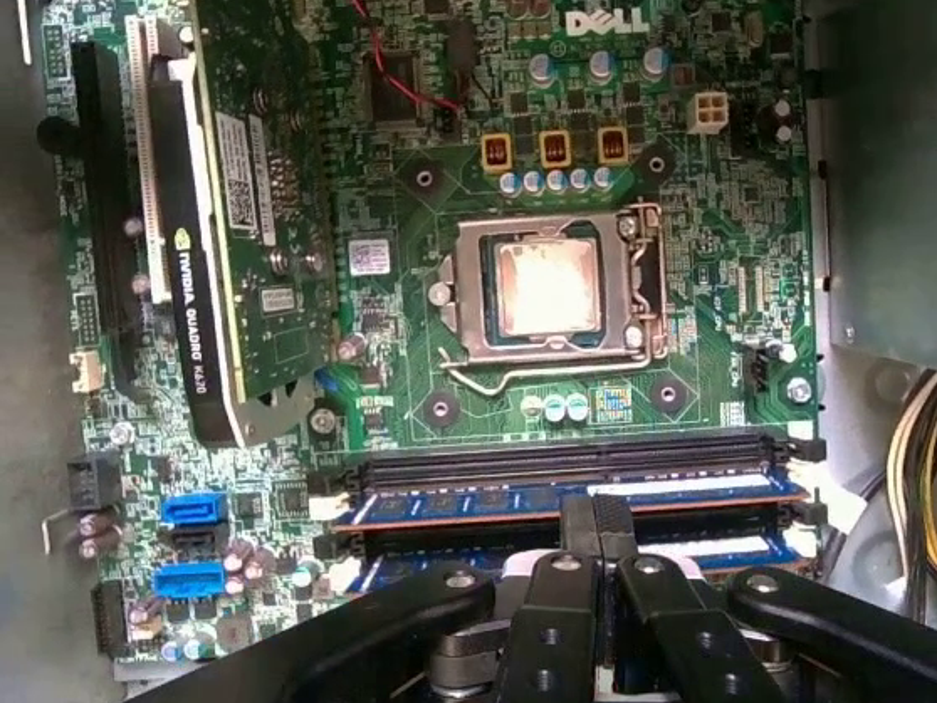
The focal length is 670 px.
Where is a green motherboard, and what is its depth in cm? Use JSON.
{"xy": [561, 259], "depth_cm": 21.1}
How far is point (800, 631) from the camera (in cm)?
10.0
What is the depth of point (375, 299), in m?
0.22
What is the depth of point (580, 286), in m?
0.21
